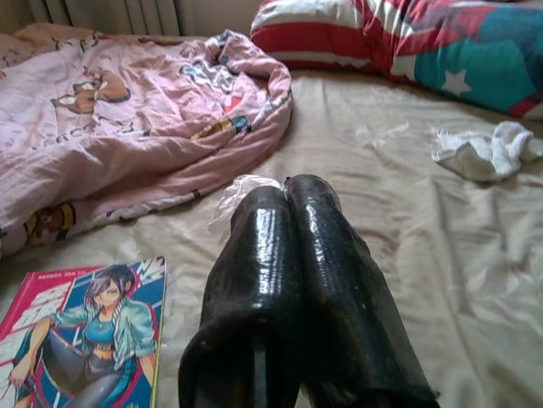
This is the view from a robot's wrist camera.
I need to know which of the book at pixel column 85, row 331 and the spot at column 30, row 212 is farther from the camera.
spot at column 30, row 212

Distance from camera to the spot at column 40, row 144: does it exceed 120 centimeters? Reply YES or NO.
NO

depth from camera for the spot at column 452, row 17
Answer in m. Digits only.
0.740

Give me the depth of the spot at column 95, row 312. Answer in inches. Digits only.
13.2

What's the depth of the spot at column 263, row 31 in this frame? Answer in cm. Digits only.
96.4

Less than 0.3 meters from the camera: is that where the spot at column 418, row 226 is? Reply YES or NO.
NO

